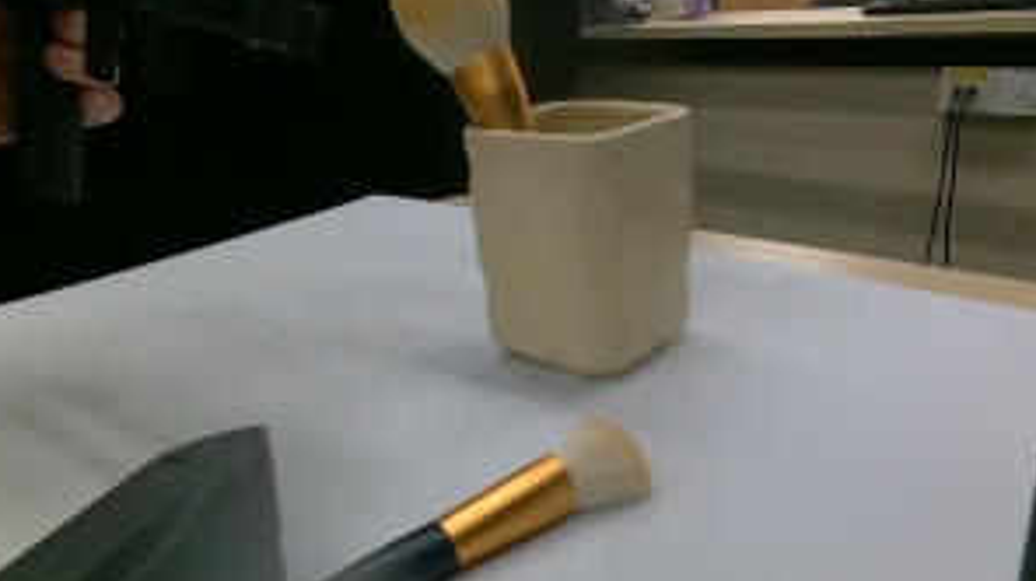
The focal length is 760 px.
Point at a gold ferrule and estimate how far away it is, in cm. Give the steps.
Position in the image: (526, 502)
Endpoints: (452, 543), (568, 479)
Size in the image = sqrt((568 - 452)**2 + (543 - 479)**2) = 132 px
Actual size ~ 4.4 cm
Depth = focal length * actual size / size in the image = 760 * 4.4 / 132 = 25.3 cm
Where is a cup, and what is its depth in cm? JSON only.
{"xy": [582, 194], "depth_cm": 30.1}
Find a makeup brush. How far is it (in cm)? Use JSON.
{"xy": [470, 43], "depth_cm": 30.6}
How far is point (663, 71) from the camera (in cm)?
162.1
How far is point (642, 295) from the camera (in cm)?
33.8
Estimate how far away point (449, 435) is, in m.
0.320
